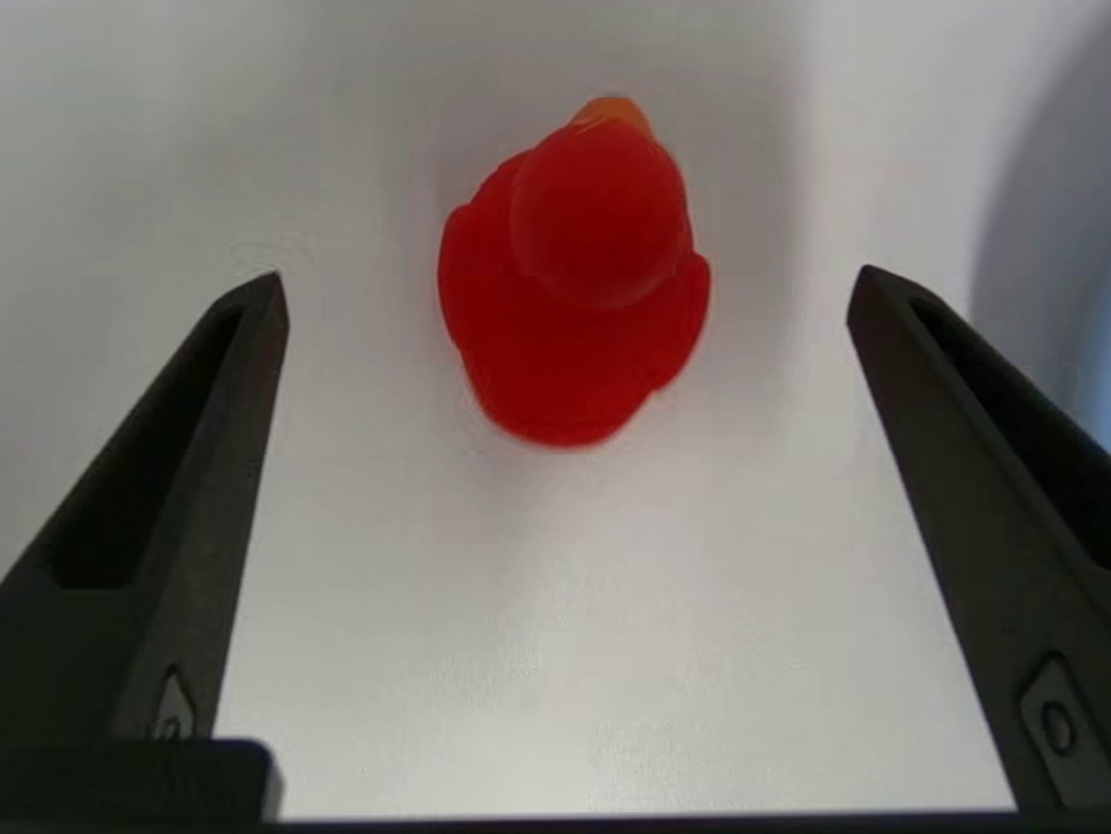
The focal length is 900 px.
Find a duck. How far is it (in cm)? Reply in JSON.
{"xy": [577, 275], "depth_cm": 13.0}
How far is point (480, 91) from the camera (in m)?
0.17
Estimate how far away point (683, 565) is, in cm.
16.8
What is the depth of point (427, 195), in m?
0.17
